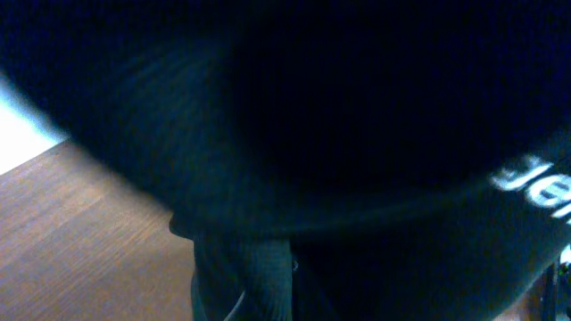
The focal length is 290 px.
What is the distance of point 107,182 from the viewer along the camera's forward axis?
449mm

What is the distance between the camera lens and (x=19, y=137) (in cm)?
43.2

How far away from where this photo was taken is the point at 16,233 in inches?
15.21

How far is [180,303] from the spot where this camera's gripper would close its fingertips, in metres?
0.323

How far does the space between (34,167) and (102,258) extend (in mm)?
208

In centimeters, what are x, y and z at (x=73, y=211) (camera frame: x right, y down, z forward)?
(-30.7, 7.3, 41.3)

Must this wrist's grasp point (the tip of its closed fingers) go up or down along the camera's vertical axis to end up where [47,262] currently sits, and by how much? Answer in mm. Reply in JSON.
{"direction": "down", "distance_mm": 96}

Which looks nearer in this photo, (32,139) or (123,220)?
(123,220)

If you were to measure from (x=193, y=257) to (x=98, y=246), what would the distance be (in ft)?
0.419

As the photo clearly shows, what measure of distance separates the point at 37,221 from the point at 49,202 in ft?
0.099

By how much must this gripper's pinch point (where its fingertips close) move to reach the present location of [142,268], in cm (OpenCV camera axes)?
(-18.7, 10.7, 28.0)

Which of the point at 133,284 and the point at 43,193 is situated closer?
the point at 133,284

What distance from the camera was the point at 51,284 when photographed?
35.2 cm

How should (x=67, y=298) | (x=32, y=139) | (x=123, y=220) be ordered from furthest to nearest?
(x=32, y=139) → (x=123, y=220) → (x=67, y=298)

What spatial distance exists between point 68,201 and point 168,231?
0.160m

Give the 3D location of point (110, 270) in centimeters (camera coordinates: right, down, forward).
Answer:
(-22.7, 14.1, 37.0)

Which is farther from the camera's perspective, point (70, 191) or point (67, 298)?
point (70, 191)

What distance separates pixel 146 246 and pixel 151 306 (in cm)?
7.9

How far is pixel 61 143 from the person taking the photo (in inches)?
18.92

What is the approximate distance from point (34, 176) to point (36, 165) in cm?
2.1

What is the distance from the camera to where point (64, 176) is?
0.447 meters

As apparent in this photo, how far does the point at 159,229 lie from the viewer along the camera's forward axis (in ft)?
1.347

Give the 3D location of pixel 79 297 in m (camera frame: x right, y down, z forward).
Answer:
(-0.250, 0.165, 0.347)

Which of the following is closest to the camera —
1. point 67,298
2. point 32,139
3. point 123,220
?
point 67,298

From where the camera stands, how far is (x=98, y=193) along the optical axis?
0.435 metres

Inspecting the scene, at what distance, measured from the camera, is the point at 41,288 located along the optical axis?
349 millimetres
